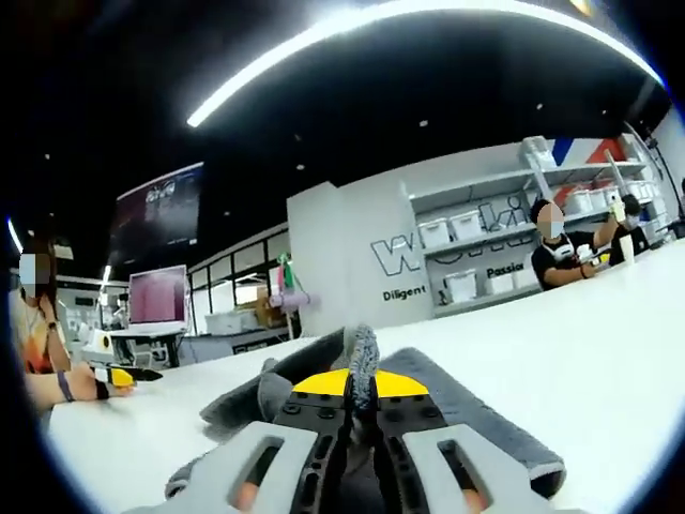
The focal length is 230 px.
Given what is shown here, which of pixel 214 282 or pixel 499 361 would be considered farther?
pixel 214 282

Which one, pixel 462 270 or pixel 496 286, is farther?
pixel 462 270

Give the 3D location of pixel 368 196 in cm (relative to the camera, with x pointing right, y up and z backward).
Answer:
(17.6, 99.9, -301.4)

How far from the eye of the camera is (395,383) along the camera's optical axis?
0.301 ft

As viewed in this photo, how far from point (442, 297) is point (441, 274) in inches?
18.76

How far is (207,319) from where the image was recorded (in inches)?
88.93

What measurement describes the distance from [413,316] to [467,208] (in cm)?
150.0

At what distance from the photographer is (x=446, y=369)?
319mm

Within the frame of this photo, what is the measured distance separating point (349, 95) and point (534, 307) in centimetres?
225.3

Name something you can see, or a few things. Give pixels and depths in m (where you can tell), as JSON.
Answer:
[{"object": "screen", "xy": [156, 297]}, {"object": "grey towel", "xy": [471, 412], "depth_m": 0.152}]

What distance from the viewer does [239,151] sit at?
210.2 centimetres

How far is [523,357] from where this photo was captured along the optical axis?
0.830ft

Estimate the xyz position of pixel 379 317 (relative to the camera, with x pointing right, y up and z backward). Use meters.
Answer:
(0.296, -0.612, -2.802)

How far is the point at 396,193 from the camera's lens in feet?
9.459

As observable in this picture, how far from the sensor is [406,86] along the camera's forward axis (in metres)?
1.660

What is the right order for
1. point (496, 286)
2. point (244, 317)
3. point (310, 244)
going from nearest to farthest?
point (496, 286) → point (244, 317) → point (310, 244)

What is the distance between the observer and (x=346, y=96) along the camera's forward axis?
1740mm

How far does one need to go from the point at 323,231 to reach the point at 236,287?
9.135 ft
